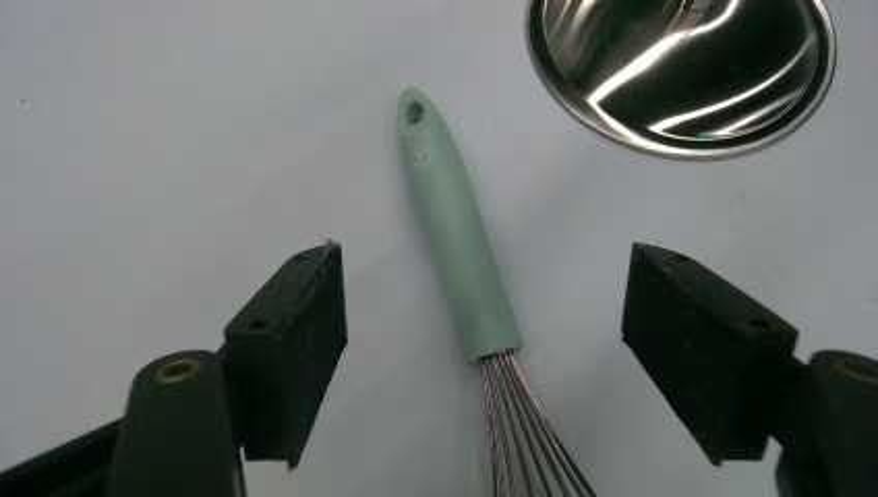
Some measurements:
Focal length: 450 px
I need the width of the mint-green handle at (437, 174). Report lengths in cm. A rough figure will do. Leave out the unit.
2
